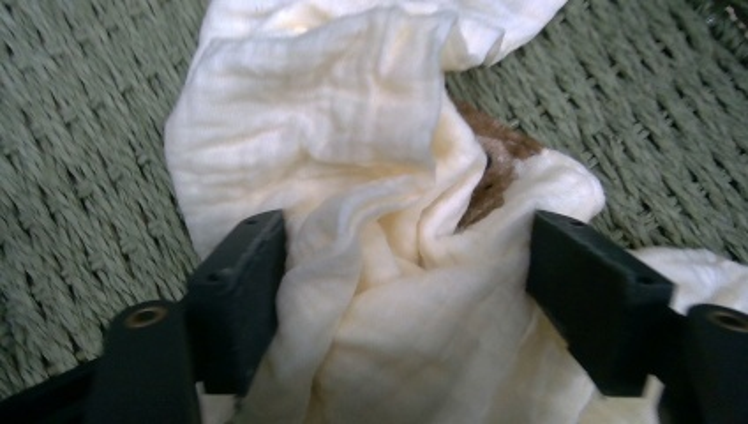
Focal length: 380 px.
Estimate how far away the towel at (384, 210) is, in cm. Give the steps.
Physical span ≈ 10.7 cm
Endpoints: (184, 212), (601, 209)
Span in pixels = √((601 - 184)² + (212 - 209)²) = 417 px
Depth = focal length × physical span / span in pixels = 380 × 10.7 / 417 = 9.8 cm
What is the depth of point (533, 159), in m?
0.104
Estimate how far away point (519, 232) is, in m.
0.092
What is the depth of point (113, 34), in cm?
13.8
